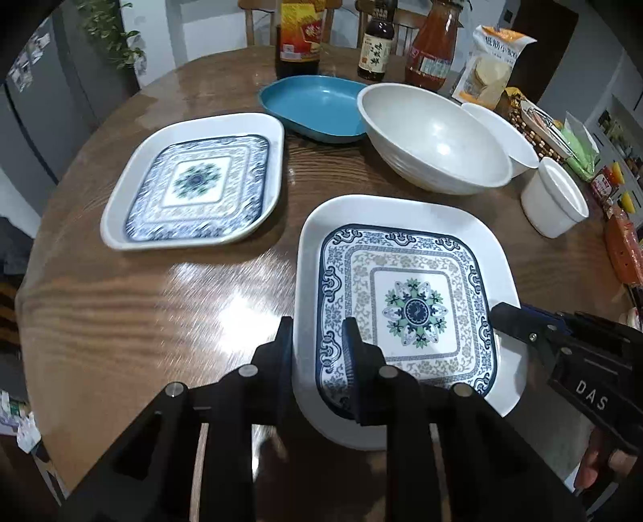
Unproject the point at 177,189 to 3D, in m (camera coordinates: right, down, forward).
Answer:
(-0.118, -0.059, 0.168)

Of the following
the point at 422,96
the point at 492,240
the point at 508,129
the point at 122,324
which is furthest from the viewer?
the point at 508,129

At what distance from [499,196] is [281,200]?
23.2 centimetres

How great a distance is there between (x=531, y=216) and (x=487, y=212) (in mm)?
73

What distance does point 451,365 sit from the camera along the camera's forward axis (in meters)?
0.12

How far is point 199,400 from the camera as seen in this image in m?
0.07

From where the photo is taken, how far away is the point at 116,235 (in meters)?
0.14

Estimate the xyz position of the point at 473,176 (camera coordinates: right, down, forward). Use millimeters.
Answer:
(139, -79, 187)

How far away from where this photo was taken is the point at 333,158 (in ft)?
0.67

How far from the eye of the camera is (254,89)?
26.3 centimetres

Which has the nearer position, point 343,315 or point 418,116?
point 343,315

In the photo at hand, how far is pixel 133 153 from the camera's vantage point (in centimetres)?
19.5

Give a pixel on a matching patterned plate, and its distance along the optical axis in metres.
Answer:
[197, 180], 0.174 metres

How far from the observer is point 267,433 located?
0.352ft

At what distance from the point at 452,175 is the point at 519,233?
0.14 meters

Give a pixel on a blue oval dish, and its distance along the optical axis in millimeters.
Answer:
(317,105), 245 millimeters

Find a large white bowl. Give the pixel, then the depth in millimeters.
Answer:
(434, 140), 213 millimeters

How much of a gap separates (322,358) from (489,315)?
0.12 m

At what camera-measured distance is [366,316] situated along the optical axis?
0.13 metres

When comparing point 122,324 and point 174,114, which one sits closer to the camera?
point 122,324

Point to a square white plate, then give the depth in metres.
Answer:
(414, 309), 0.138 metres

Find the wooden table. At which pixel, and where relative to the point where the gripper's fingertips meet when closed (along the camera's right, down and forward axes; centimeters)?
[160,304], offset (-10.4, -0.8, 0.2)
